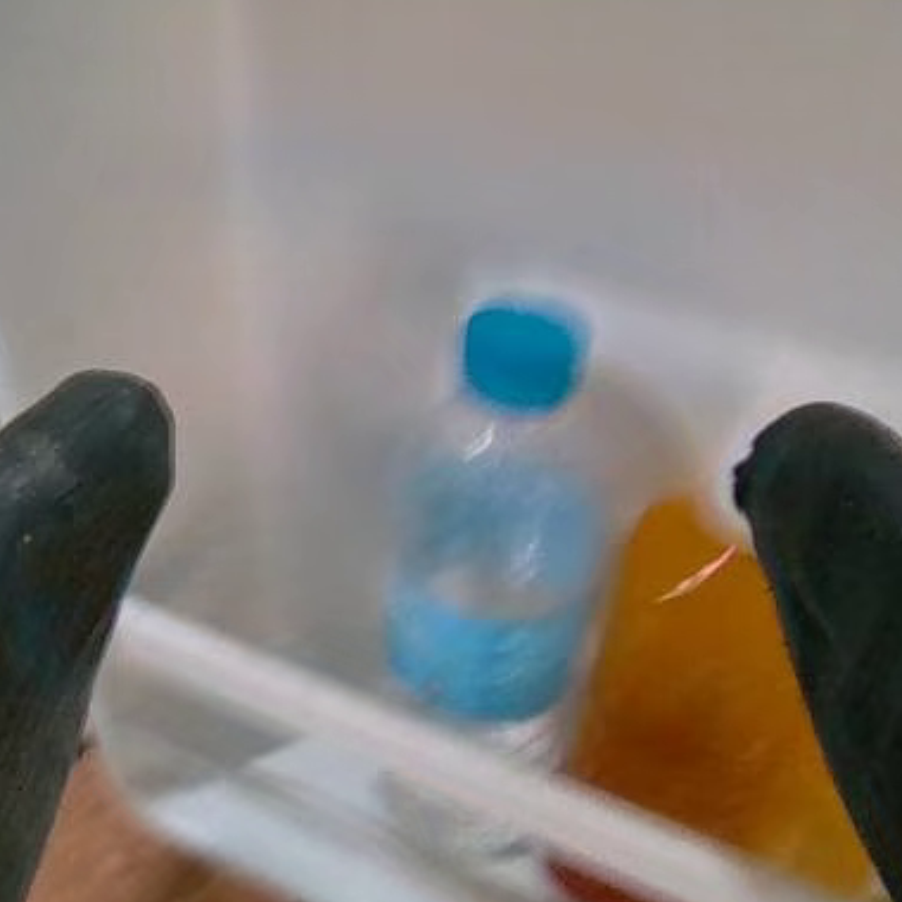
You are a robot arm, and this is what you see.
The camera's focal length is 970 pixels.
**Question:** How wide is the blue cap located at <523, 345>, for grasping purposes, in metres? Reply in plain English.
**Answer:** The width of the blue cap located at <523, 345> is 0.03 metres.

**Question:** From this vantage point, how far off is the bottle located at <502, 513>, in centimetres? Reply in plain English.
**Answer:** From the viewpoint of this photo, the bottle located at <502, 513> is 22 centimetres away.

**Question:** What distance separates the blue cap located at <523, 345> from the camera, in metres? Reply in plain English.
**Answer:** The blue cap located at <523, 345> is at a depth of 0.21 metres.

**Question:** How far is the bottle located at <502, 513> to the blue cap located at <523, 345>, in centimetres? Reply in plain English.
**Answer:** The actual distance between the bottle located at <502, 513> and the blue cap located at <523, 345> is close to 4 centimetres.

